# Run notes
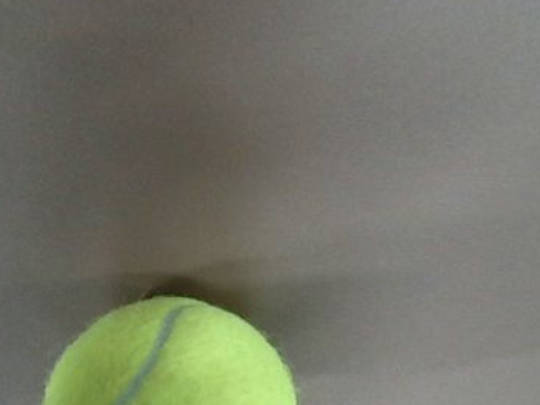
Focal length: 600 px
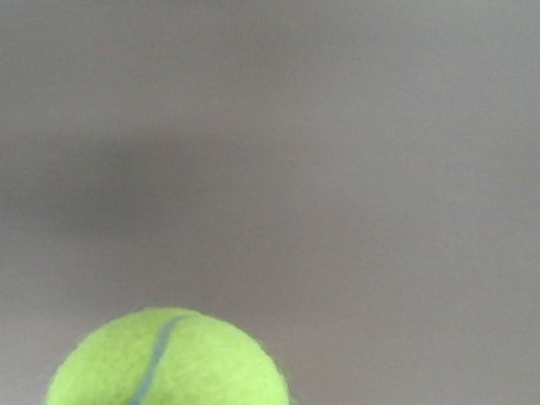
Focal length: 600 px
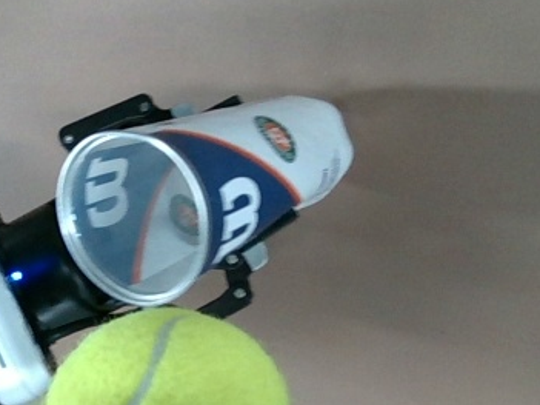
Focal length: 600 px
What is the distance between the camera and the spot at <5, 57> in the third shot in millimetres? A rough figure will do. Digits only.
576
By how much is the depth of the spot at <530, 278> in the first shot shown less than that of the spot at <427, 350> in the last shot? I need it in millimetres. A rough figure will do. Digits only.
285
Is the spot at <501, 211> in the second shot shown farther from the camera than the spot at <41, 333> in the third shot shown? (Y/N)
Y.
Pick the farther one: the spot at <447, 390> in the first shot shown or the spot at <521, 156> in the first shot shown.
spot at <447, 390> in the first shot shown
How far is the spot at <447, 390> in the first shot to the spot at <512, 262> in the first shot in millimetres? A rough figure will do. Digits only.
51
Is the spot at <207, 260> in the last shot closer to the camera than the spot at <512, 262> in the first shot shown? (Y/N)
N.
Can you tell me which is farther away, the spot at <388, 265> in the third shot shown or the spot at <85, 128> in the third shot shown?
spot at <388, 265> in the third shot shown
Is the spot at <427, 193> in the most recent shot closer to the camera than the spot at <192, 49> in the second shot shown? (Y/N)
N.
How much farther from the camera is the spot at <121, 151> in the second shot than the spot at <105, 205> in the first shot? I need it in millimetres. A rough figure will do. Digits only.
228
